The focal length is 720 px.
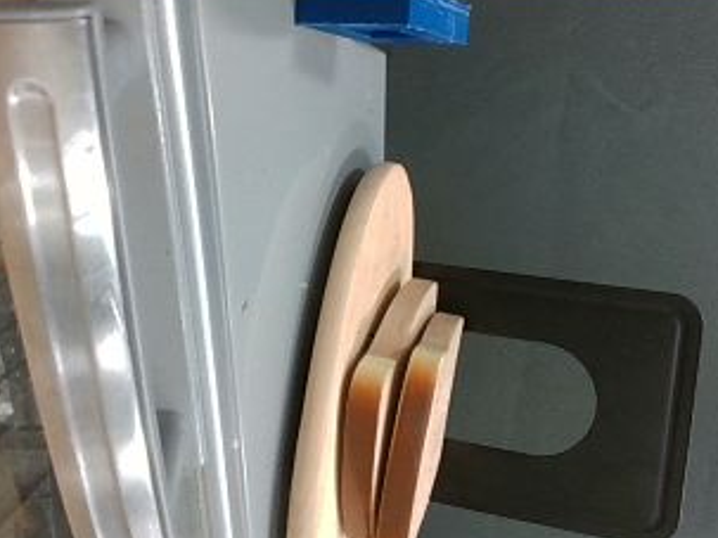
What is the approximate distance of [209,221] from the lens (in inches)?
7.40

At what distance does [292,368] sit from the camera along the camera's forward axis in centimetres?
25.9

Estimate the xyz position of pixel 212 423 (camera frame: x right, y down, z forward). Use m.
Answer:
(-0.043, 0.045, 0.212)

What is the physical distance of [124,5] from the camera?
6.17 inches

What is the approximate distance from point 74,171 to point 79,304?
2.5 centimetres

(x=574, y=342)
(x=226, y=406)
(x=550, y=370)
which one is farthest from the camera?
(x=550, y=370)

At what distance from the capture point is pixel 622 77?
439mm

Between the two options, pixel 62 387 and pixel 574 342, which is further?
pixel 574 342

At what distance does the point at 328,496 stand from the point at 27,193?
173 mm

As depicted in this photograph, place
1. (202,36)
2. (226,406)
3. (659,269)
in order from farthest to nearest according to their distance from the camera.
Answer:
(659,269)
(226,406)
(202,36)

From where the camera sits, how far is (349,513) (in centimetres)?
27.3

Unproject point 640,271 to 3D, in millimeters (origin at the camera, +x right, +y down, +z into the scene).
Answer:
(190, 2, 488)

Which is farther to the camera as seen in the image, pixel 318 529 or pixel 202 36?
pixel 318 529

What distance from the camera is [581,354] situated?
0.344 meters

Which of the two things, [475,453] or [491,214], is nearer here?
[475,453]

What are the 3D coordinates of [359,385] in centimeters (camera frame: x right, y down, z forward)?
(0.0, 4.1, 25.5)

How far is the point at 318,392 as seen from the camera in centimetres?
25.0

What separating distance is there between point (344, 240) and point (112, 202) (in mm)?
139

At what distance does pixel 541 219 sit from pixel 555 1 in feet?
0.460

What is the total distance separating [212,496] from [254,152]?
10.5 centimetres

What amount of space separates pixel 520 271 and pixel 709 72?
17.5 cm

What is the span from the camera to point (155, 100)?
0.546ft

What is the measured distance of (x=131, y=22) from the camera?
6.24 inches
